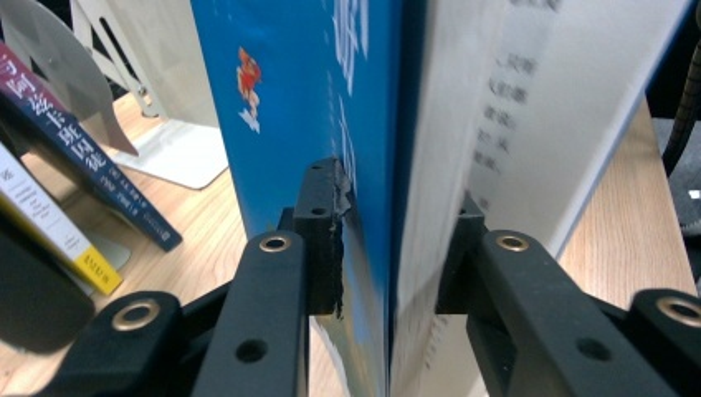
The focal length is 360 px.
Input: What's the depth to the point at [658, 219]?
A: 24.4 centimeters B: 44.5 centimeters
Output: A
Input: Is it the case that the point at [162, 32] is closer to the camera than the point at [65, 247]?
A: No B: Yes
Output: A
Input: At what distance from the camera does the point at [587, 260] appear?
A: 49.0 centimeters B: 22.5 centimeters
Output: B
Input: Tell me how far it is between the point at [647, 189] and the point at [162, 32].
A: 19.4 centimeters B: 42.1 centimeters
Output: B
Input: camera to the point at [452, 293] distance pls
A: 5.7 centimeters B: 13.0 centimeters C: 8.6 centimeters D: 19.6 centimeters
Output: C
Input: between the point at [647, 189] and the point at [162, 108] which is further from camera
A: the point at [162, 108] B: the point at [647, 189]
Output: A
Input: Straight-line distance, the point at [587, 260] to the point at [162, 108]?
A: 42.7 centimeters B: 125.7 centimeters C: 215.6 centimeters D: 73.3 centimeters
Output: A
